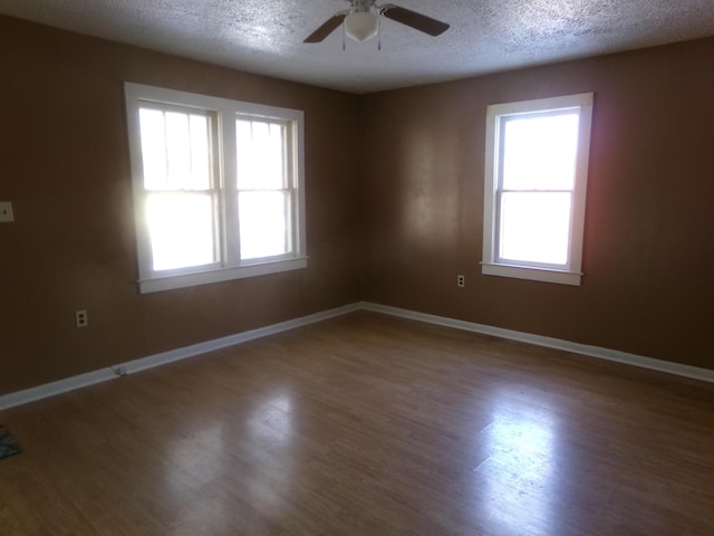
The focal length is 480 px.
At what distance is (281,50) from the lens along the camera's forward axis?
3748 millimetres

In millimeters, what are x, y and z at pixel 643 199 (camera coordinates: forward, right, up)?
(3830, 2296, 550)

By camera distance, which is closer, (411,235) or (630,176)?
(630,176)

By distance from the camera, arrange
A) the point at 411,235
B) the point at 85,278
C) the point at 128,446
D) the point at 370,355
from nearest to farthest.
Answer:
the point at 128,446 → the point at 85,278 → the point at 370,355 → the point at 411,235

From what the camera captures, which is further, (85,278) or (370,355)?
(370,355)

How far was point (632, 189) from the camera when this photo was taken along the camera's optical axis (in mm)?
3873

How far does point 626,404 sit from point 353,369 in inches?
79.0

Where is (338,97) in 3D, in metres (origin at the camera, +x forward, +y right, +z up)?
(5.36, -0.21, 1.91)

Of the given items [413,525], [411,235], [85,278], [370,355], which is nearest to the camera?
[413,525]

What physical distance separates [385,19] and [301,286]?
288cm

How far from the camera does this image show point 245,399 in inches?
134

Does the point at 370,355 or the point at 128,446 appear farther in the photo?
the point at 370,355

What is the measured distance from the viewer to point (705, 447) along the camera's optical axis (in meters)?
2.74

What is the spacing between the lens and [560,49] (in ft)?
12.3

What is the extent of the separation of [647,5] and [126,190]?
3.72 metres

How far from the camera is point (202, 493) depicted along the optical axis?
7.68 ft

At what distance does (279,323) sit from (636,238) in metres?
3.38

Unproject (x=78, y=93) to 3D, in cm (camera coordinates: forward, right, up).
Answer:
(339, -198, 124)

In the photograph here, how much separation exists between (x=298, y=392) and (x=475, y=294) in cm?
228

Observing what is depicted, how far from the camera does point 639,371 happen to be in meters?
3.86

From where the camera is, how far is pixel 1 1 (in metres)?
2.80

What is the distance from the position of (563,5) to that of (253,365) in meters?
3.39

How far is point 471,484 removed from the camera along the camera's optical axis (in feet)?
7.90
